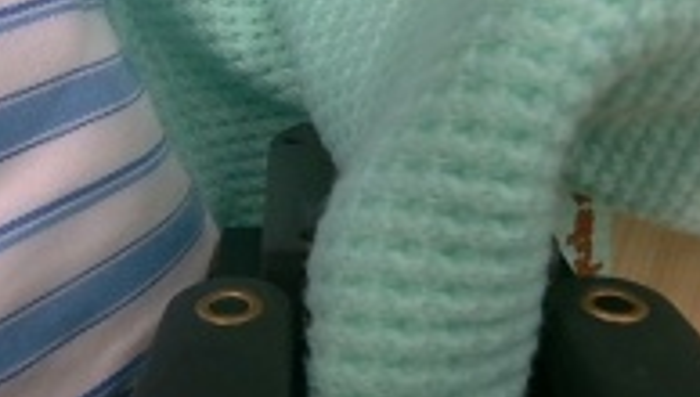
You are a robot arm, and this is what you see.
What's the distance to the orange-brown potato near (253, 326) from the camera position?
not in view
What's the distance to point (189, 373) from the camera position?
approximately 6.7 cm
